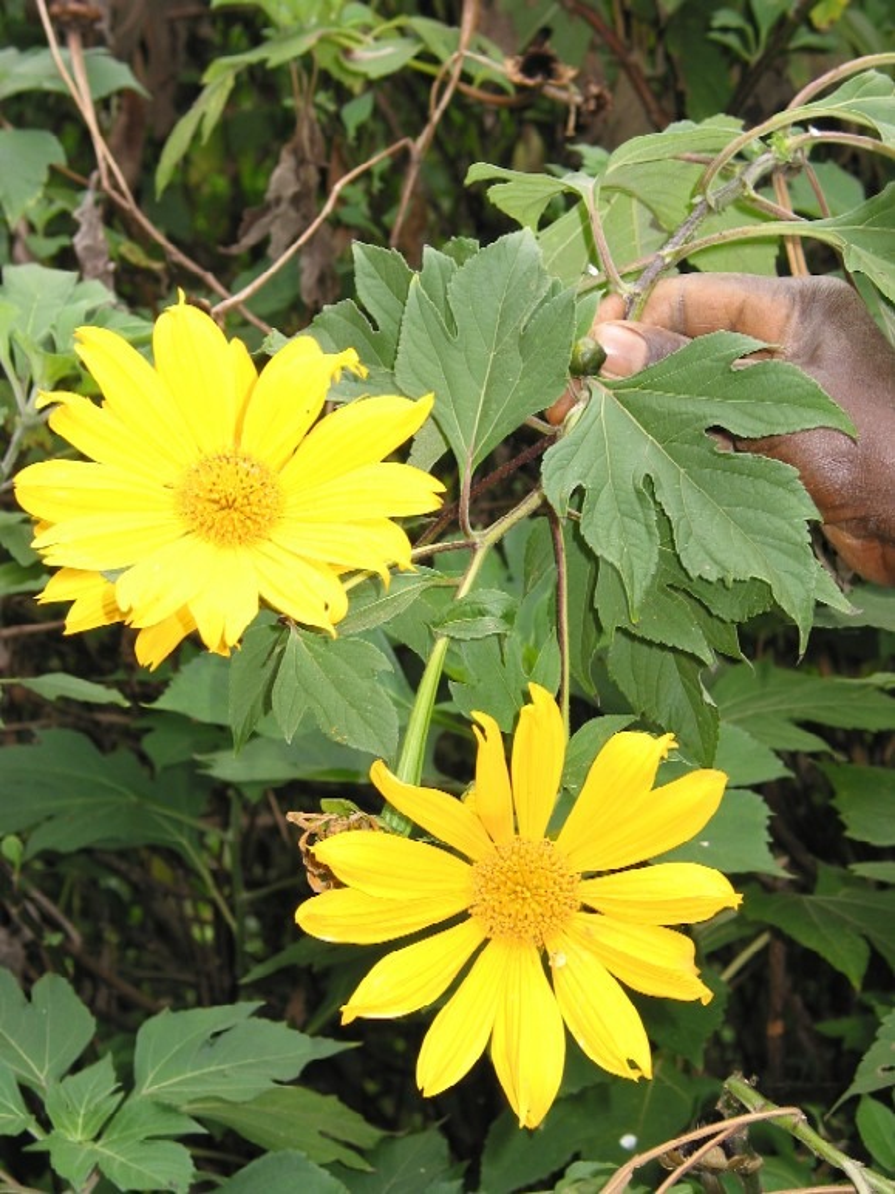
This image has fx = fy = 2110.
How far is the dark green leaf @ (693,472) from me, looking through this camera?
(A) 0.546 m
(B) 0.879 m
A
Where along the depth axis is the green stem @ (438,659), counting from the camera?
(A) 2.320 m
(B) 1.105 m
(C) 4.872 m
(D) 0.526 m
D
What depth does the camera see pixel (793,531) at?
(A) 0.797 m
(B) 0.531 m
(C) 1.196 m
B
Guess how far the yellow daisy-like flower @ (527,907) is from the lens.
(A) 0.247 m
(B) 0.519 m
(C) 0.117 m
B
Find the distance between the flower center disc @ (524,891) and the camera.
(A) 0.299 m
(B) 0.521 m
B
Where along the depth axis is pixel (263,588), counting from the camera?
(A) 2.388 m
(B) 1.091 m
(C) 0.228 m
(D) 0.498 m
D
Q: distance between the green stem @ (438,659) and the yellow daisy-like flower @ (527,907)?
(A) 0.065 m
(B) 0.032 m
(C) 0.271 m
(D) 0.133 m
A
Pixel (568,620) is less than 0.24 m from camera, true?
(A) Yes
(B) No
B
